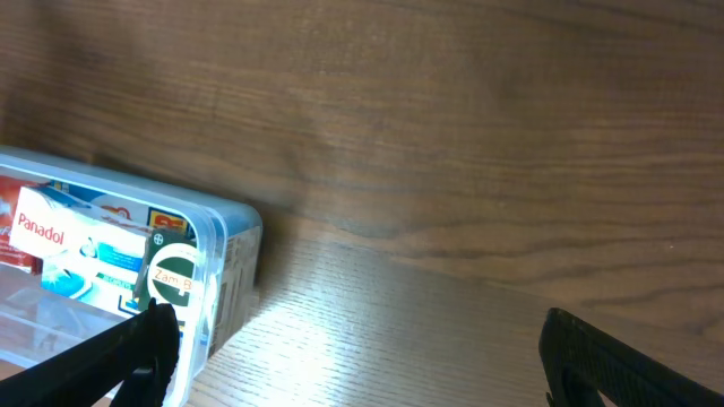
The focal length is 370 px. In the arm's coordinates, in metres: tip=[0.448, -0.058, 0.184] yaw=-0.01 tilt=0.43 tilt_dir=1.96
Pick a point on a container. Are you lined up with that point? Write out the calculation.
Container: at (49, 321)
Spot straight below the gripper: (402, 237)
Error right in the image: about -0.307 m
Error up in the image: about -0.081 m
Image right, in the arm's axes = (cos(yaw), sin(yaw)) = (cos(-0.01), sin(-0.01)) = (1.000, -0.010)
Image up, in the arm's axes = (-sin(yaw), cos(yaw)) = (0.010, 1.000)
Move = error right * image right + error up * image up = -0.307 * (1.000, -0.010) + (-0.081) * (0.010, 1.000) = (-0.308, -0.078) m
Goal = tip + move = (0.448, -0.058) + (-0.308, -0.078) = (0.140, -0.136) m
Length of the move = sqrt((-0.308)^2 + (-0.078)^2) = 0.318 m
Lined up (within 0.02 m)? 0.318 >= 0.02, so no
